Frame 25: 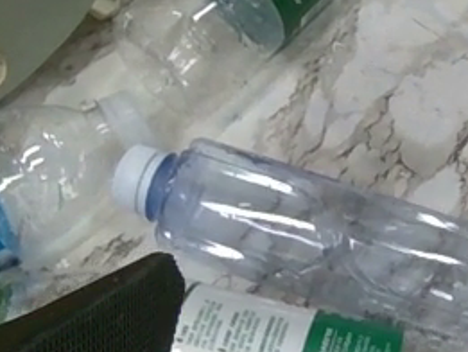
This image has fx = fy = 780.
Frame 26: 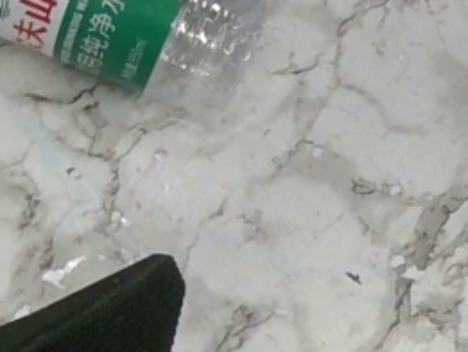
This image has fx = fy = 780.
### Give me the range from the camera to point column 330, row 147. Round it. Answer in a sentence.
Its depth is about 40 centimeters.

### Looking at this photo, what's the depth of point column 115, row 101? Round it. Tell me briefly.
About 37 centimeters from the camera.

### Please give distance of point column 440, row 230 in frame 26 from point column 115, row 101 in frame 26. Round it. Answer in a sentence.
My estimate is 17 centimeters.

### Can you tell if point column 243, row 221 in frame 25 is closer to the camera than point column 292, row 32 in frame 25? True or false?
True.

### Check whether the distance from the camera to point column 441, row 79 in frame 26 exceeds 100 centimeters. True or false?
False.

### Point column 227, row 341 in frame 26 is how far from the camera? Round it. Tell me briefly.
About 35 centimeters from the camera.

